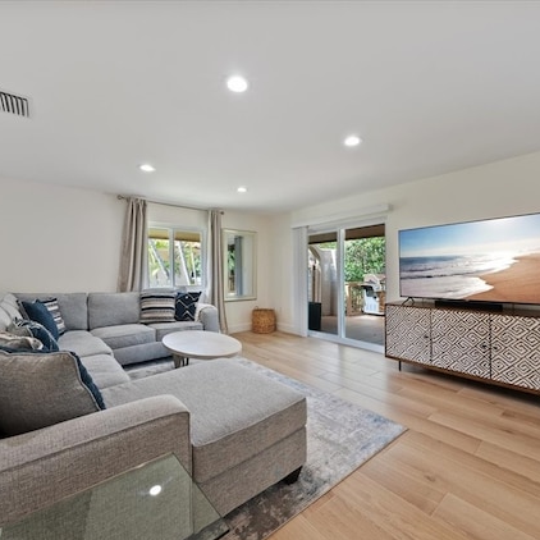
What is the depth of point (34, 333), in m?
1.565
